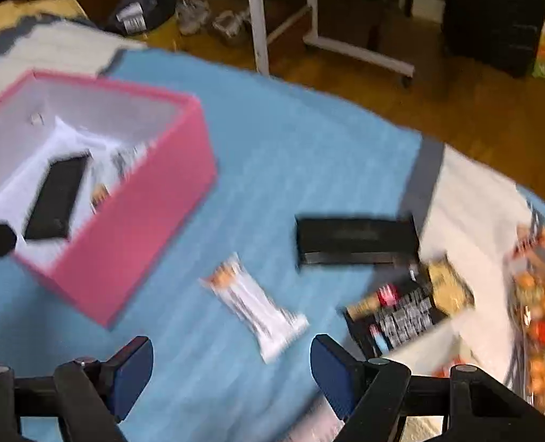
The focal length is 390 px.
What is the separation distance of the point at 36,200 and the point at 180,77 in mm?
269

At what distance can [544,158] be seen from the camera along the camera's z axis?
1.017 meters

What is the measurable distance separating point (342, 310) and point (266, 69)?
869mm

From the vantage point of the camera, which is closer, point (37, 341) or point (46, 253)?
point (37, 341)

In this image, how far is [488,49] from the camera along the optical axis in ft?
3.918

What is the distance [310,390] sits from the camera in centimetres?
30.6

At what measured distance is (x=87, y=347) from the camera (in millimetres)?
334

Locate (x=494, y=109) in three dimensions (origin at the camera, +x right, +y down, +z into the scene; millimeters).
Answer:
(730, -372, 1127)

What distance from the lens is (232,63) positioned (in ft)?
4.190

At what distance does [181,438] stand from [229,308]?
4.87 inches

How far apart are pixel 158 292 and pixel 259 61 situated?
0.840m

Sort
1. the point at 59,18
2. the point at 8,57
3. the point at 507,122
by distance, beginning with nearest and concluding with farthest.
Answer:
the point at 8,57 < the point at 59,18 < the point at 507,122

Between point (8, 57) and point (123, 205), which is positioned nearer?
point (123, 205)

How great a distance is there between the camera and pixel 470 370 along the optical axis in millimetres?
90

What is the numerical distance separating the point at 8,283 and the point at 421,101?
1.168m

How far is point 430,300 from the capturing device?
12.96 inches

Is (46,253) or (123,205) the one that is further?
(46,253)

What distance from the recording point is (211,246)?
1.279 feet

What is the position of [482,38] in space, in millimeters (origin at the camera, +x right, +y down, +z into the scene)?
(758, -657, 1171)

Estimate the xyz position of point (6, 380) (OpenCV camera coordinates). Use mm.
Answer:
(-57, 34, 67)

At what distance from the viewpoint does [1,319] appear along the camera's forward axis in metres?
0.351

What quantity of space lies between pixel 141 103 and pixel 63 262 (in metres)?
0.200

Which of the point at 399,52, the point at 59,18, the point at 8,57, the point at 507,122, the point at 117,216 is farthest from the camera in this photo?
the point at 399,52
